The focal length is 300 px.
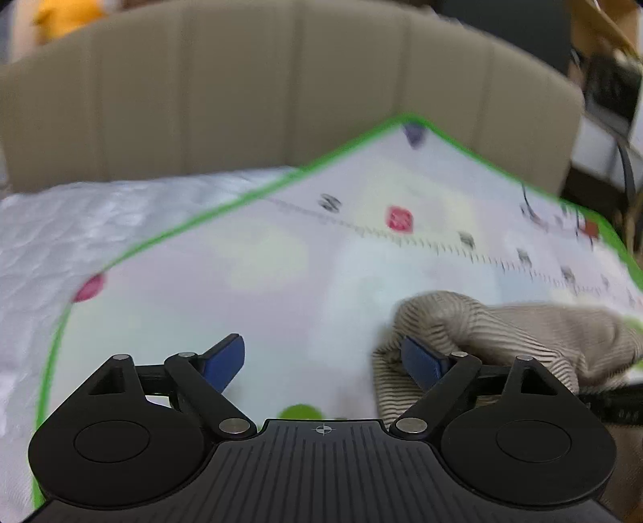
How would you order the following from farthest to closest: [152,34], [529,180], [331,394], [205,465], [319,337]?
[529,180], [152,34], [319,337], [331,394], [205,465]

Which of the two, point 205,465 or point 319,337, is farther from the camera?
point 319,337

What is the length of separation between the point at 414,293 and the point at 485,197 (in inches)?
12.60

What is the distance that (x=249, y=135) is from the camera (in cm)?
46.0

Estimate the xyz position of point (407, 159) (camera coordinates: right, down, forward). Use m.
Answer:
(0.150, -0.187, 0.480)

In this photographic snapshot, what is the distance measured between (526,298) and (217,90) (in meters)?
0.55

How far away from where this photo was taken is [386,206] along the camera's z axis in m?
0.42

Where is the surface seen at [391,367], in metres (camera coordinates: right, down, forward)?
(0.055, 0.077, 0.219)

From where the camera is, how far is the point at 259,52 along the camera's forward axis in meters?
0.38

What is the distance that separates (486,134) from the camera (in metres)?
0.49

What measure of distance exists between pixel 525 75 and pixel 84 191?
0.86 metres

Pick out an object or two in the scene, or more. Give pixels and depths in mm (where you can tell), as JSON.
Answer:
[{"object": "white quilted cover", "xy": [80, 225], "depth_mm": 319}, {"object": "beige padded headboard", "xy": [281, 88], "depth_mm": 418}, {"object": "mat", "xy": [281, 281], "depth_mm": 285}, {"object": "garment", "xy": [502, 326]}]

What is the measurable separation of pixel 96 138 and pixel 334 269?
494mm

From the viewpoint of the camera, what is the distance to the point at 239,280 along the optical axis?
0.911 feet

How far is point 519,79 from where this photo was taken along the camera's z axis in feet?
1.36

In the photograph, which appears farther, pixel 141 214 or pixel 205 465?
pixel 141 214

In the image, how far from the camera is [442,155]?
19.48 inches

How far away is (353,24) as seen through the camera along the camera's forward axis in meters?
0.36
